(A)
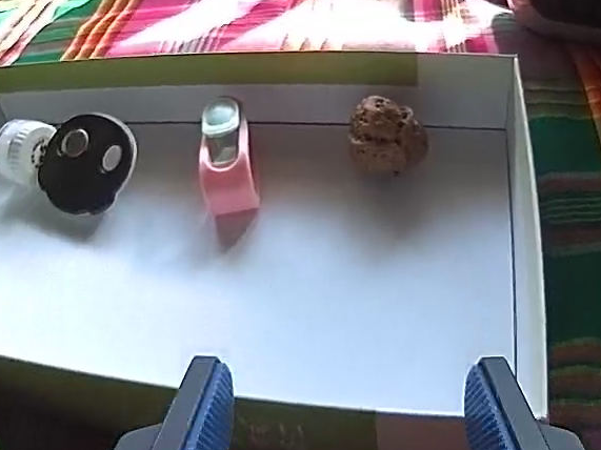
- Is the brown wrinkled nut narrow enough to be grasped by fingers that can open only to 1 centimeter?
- no
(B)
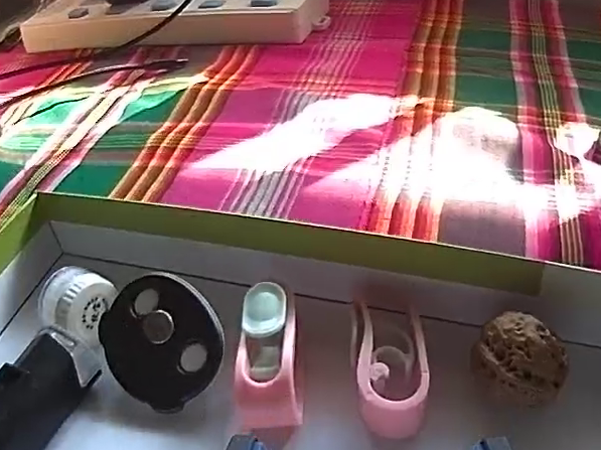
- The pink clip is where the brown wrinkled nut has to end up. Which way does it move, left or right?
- left
